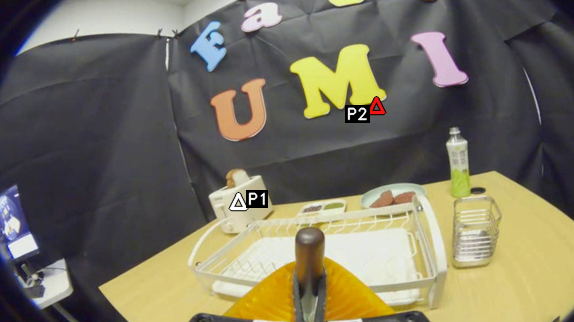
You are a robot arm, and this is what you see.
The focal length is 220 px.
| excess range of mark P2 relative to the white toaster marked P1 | 12.2 centimetres |
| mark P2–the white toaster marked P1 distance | 64.5 centimetres |
